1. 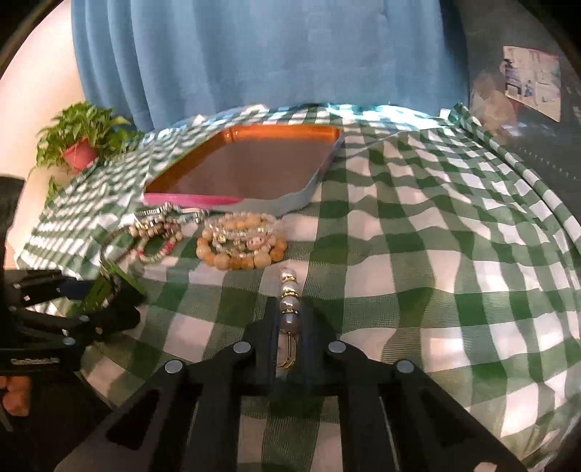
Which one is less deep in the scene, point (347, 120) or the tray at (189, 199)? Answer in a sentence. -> In the comparison between point (347, 120) and the tray at (189, 199), the closer to the camera is the tray at (189, 199).
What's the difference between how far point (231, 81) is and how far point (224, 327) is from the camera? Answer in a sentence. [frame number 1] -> Point (231, 81) is farther from the camera than point (224, 327) by 35.7 cm.
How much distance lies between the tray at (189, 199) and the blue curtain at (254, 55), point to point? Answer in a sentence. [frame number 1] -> The Euclidean distance from the tray at (189, 199) to the blue curtain at (254, 55) measures 48.9 cm.
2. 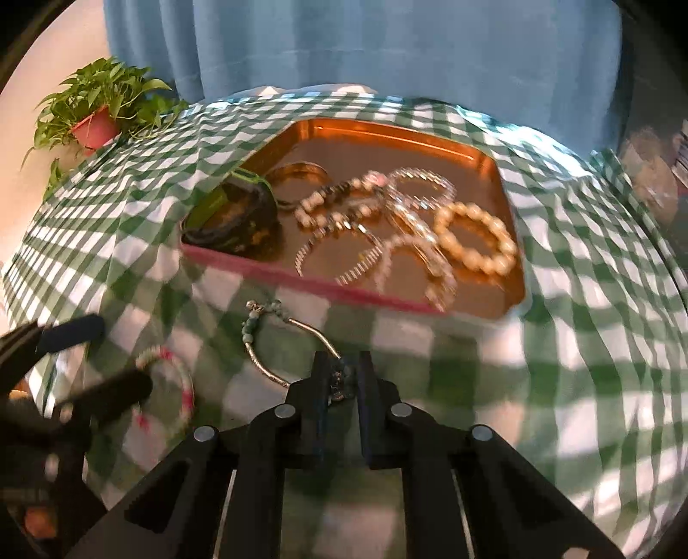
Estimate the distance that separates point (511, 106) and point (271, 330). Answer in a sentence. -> The 3D distance between point (511, 106) and point (271, 330) comes to 49.8 cm.
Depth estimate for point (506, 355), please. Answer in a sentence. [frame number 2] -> Point (506, 355) has a depth from the camera of 12.4 cm.
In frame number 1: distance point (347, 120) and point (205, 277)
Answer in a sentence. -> Measured in 3D, the distance from point (347, 120) to point (205, 277) is 42.2 cm.
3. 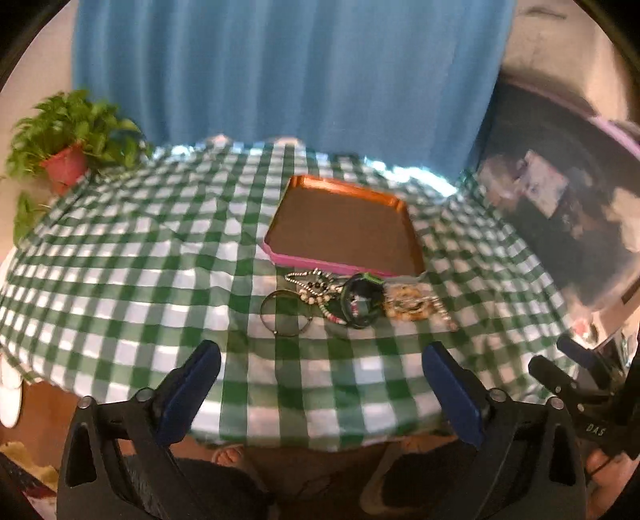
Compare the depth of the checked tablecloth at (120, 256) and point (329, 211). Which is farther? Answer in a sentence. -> Of the checked tablecloth at (120, 256) and point (329, 211), the camera is farther from point (329, 211).
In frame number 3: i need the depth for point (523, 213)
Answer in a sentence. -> Point (523, 213) appears at a camera distance of 45.9 cm.
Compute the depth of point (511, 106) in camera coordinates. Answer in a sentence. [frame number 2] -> Looking through the camera, point (511, 106) is about 30.0 cm away.
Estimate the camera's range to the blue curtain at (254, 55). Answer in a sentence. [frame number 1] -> Looking through the camera, the blue curtain at (254, 55) is about 41.9 cm away.
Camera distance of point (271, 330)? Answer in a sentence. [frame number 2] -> The distance from the camera to point (271, 330) comes out to 13.9 cm.
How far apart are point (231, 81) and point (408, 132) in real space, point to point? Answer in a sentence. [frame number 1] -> Between point (231, 81) and point (408, 132), the distance is 48.9 cm.
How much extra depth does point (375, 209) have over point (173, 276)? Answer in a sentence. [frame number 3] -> Along the optical axis, point (375, 209) is offset behind point (173, 276) by 18.5 cm.
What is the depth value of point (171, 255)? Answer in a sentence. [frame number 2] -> The z-distance from the camera to point (171, 255) is 17.4 cm.
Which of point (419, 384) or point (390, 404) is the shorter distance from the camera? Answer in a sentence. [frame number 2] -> Looking at point (419, 384) and point (390, 404), what sits nearer the lens is point (390, 404).
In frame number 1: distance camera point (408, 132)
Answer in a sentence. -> The range from the camera to point (408, 132) is 31.9 cm.
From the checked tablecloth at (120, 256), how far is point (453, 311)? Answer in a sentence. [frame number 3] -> Going straight from the checked tablecloth at (120, 256) to point (453, 311) covers 52.9 cm.
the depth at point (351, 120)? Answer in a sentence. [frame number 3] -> Point (351, 120) lies at roughly 53.1 cm from the camera.
